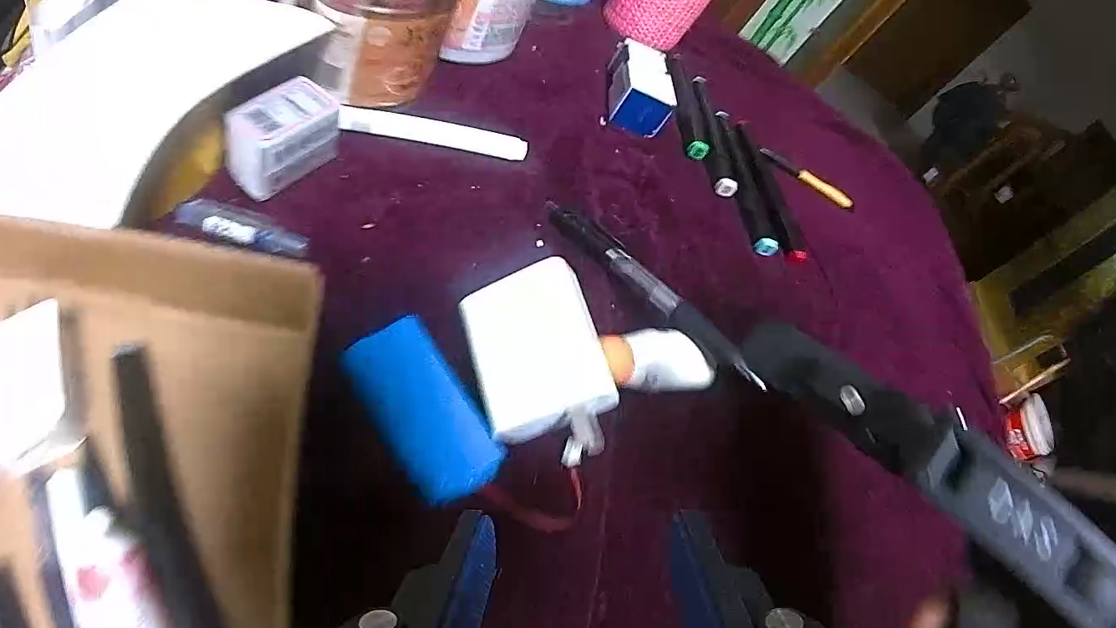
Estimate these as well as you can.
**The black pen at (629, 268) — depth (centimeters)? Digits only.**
23.7

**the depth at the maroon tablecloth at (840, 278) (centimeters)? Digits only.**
36.8

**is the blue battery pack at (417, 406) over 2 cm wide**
yes

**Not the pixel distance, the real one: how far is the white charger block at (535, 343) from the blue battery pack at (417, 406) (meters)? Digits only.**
0.048

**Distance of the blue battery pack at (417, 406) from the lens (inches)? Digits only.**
6.9

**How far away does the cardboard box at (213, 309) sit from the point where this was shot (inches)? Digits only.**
5.9

